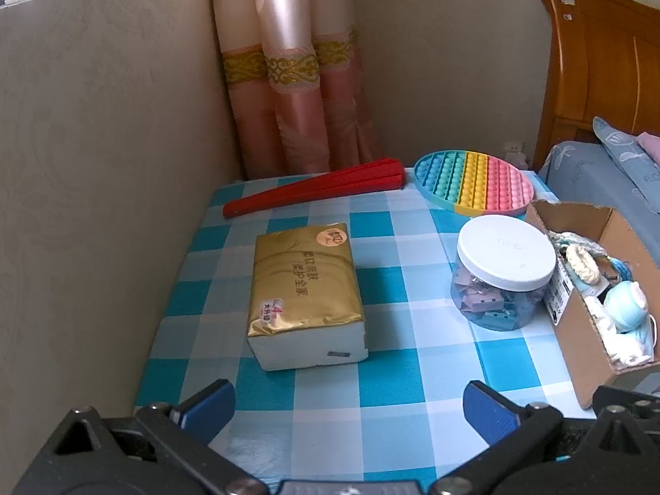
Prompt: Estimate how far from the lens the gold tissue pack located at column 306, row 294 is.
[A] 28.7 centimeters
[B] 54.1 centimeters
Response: A

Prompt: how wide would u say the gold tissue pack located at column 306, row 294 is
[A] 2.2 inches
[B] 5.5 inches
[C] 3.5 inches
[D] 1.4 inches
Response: C

